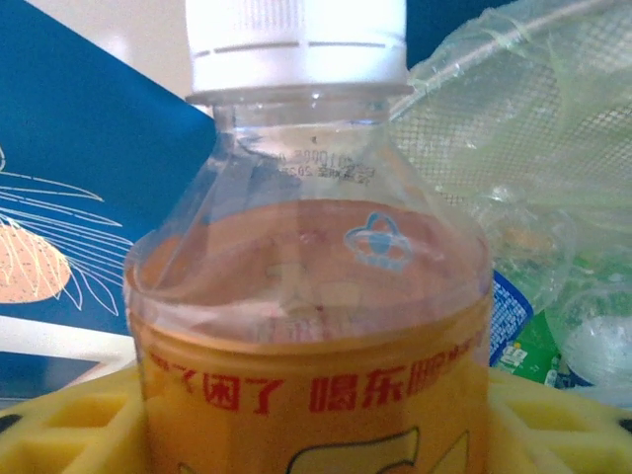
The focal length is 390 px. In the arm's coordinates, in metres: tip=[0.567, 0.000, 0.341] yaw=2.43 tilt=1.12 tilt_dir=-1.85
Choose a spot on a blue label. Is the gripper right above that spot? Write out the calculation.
Blue label: at (512, 313)
Going straight down, the gripper lands at: (319, 375)
Gap right in the image ≈ 0.022 m
Gap up in the image ≈ 0.035 m
Image right, in the arm's axes = (cos(yaw), sin(yaw)) = (cos(2.43), sin(2.43)) = (-0.757, 0.653)
Image up, in the arm's axes = (-sin(yaw), cos(yaw)) = (-0.653, -0.757)
Move = gap right · image right + gap up · image up = 0.022 · (-0.757, 0.653) + 0.035 · (-0.653, -0.757) = (-0.040, -0.012) m
Goal = tip + move = (0.567, 0.000) + (-0.040, -0.012) = (0.527, -0.012) m
Length of the move = √((-0.040)² + (-0.012)²) = 0.042 m
Lined up (within 0.02 m)? 0.042 ≥ 0.02, so no
